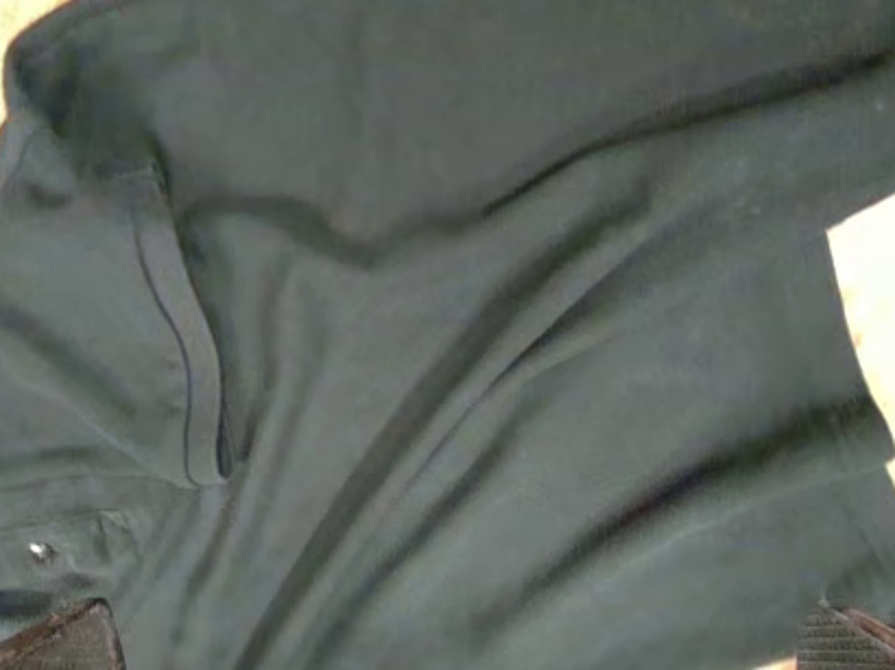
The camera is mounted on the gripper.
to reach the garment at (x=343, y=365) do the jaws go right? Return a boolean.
False
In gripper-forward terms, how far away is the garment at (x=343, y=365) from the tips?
Around 0.212m.
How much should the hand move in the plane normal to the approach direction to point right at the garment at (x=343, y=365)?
Left: 0.059m, down: 0.053m.
